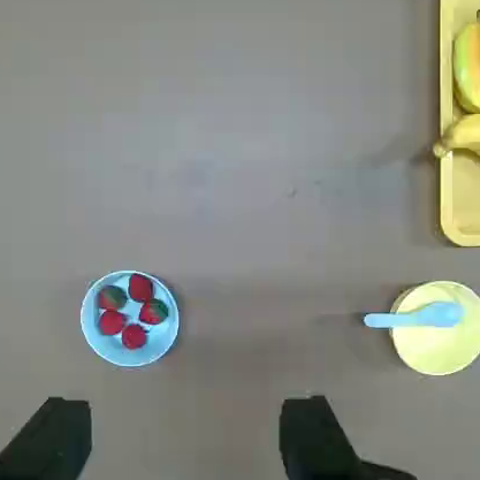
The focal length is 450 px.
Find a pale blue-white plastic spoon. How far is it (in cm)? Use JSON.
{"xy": [437, 313], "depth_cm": 56.4}
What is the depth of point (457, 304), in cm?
56.2
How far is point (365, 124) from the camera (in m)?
0.558
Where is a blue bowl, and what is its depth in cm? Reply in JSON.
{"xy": [111, 348], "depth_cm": 55.8}
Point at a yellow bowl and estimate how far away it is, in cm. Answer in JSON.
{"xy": [433, 350], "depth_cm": 57.6}
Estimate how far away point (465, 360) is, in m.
0.549
